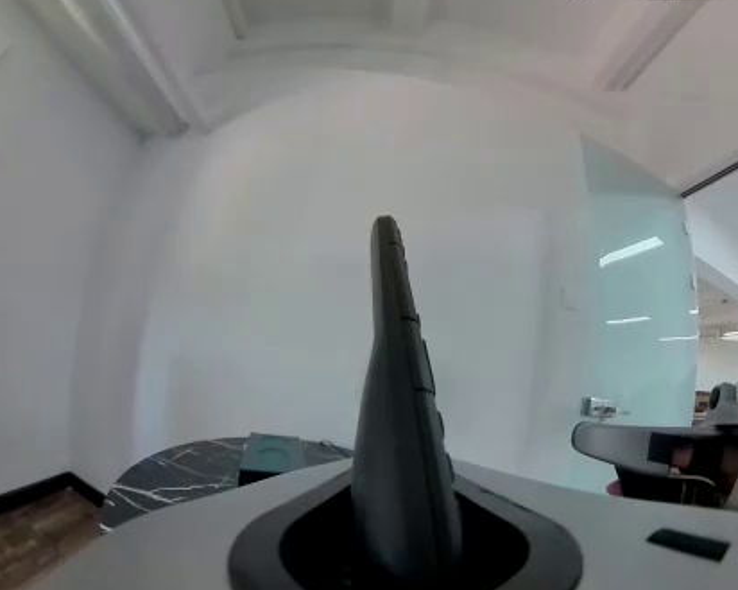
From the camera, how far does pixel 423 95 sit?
4.031 ft

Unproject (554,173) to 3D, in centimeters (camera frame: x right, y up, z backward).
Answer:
(88.7, 62.0, -110.3)

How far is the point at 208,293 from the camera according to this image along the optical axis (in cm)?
104.7

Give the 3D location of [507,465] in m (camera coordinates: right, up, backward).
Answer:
(0.539, -0.666, -0.854)

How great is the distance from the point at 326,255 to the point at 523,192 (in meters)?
0.917

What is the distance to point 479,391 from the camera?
92.6cm

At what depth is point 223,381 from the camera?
3.192 ft

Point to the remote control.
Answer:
[398, 382]

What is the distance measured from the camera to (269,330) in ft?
3.307

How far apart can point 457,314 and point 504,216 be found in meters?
0.491

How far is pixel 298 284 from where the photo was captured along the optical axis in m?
1.042

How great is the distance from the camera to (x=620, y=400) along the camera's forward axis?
869mm

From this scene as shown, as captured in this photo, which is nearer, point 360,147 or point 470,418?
point 470,418

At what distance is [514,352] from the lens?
3.119 ft

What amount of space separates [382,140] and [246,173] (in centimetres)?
63.2

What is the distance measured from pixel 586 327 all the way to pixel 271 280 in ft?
4.396

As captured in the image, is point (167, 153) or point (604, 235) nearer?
point (604, 235)
